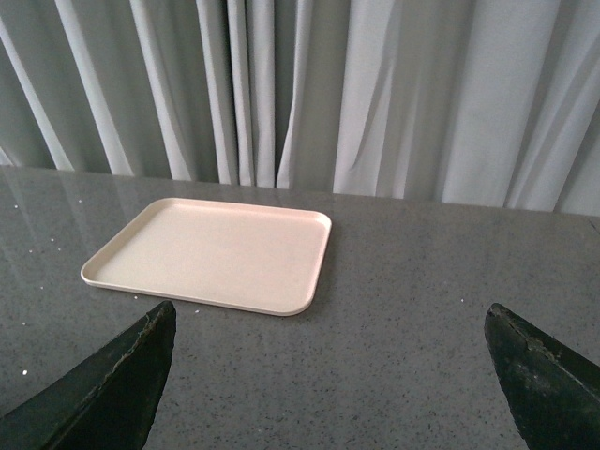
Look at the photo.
**Looking at this photo, what's the depth of the spot at 38,283?**
47.0 centimetres

**which one closer to camera, the spot at 553,153 or the spot at 336,333?**
the spot at 336,333

**Seen from the camera, which is farther off, the spot at 575,136 or the spot at 357,430?**
the spot at 575,136

**What distance is there between the spot at 357,430 and the spot at 201,412?**
13.6 centimetres

**The spot at 266,247 — depth?**
53.2 centimetres

**Please compute the straight-line distance between the spot at 553,153 and the spot at 575,136.**
3.3 centimetres

